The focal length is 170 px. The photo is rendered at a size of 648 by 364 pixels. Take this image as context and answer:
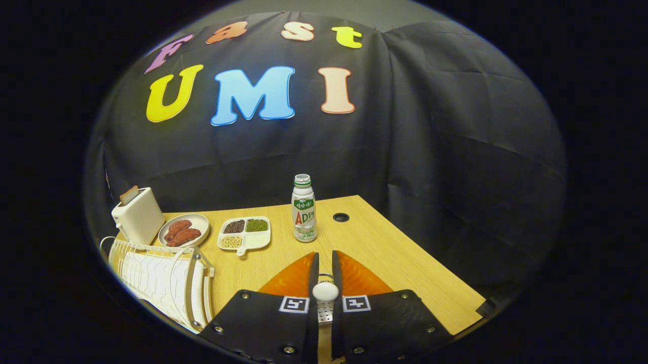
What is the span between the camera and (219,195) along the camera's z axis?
2.005 feet

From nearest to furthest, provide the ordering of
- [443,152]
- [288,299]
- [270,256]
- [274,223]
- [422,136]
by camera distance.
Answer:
[288,299], [270,256], [274,223], [443,152], [422,136]

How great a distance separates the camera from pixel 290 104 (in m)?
0.614

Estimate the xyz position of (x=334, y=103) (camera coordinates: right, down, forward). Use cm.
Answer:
(2.6, -45.3, 67.9)

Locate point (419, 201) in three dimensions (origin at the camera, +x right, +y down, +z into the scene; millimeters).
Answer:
(434, 68, 710)

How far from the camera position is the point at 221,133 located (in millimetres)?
538

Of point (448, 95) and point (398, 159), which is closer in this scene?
point (448, 95)

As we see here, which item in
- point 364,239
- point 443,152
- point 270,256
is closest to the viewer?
point 270,256

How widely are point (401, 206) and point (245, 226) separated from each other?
2.374 feet

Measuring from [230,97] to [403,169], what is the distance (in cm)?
88.3

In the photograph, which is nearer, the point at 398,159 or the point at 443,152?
the point at 443,152

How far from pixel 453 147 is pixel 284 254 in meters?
0.746

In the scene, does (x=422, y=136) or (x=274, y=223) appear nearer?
(x=274, y=223)

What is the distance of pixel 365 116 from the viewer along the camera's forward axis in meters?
0.741

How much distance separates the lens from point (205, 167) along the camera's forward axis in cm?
54.8

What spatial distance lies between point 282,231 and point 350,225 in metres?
0.208

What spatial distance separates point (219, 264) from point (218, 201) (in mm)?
409

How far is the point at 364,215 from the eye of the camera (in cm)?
55.9

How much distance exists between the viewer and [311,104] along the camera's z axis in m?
0.648

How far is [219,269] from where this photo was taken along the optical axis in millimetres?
286

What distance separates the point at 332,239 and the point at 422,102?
0.775 meters

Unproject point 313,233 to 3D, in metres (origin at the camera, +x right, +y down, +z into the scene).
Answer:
(-0.036, 0.132, 0.412)

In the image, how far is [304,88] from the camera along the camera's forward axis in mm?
607
